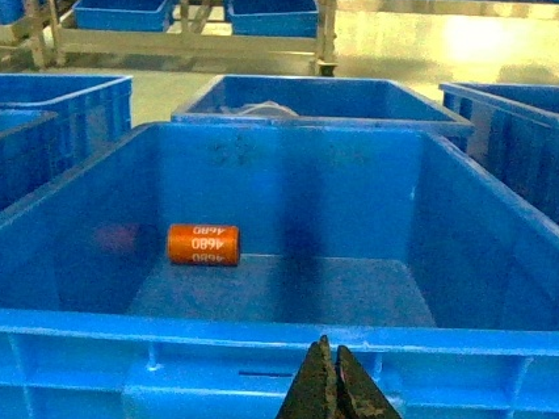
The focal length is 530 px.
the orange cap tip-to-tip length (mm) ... 81
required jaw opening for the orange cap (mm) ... 44
